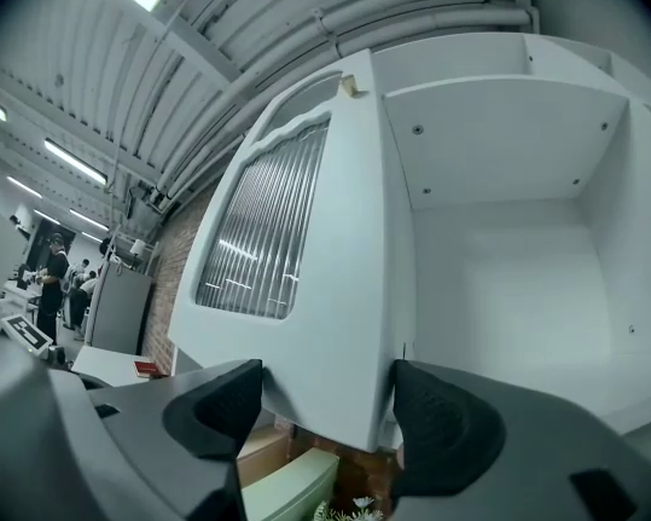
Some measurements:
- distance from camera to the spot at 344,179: 13.0 cm
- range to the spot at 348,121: 16.2 cm
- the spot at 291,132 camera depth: 23.0 cm
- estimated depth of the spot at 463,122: 17.4 cm
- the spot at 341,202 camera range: 12.2 cm
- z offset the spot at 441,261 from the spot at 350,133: 15.1 cm
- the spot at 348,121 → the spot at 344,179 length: 8.9 cm
